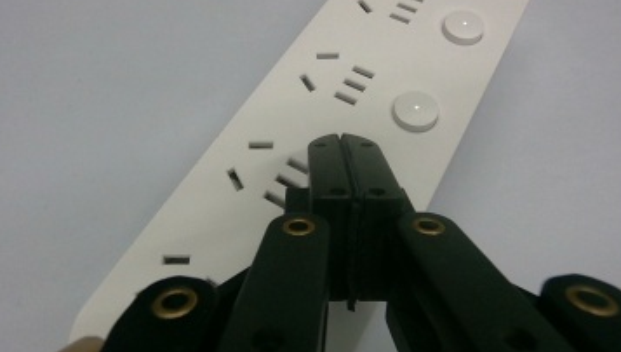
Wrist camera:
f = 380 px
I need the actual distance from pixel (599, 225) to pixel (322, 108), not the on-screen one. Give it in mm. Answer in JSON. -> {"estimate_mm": 110}
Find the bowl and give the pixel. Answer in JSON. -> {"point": null}
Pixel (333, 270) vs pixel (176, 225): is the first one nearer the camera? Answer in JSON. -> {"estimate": true}
